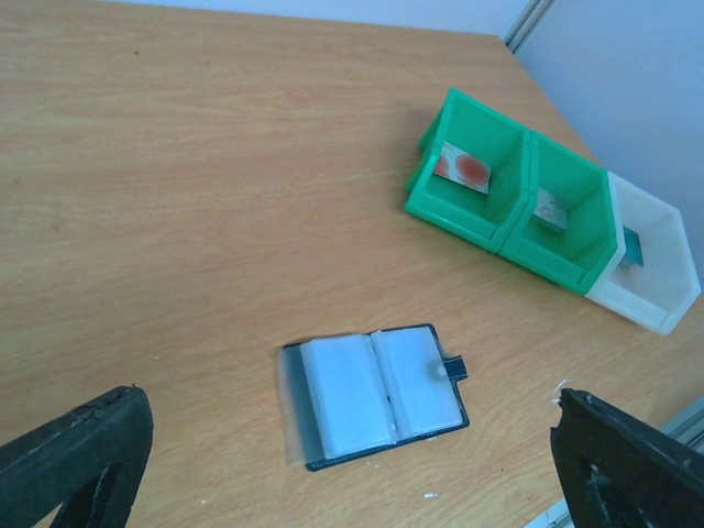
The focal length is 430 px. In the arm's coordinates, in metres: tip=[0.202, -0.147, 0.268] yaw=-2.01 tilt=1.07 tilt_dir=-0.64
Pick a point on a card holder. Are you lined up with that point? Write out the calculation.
Card holder: pixel (363, 395)
Where the gripper would land if lowered straight down: (220, 500)
Gap right in the image ≈ 0.104 m
Gap up in the image ≈ 0.083 m
Image right, in the arm's axes = (cos(yaw), sin(yaw)) = (cos(-2.01), sin(-2.01)) = (-0.425, -0.905)
Image up, in the arm's axes = (-sin(yaw), cos(yaw)) = (0.905, -0.425)
Move = gap right * image right + gap up * image up = 0.104 * (-0.425, -0.905) + 0.083 * (0.905, -0.425) = (0.031, -0.129) m
New position = tip + move = (0.202, -0.147) + (0.031, -0.129) = (0.233, -0.276) m
Distance to move = sqrt(0.031^2 + (-0.129)^2) = 0.133 m
Lined up (within 0.02 m)? 0.133 >= 0.02, so no
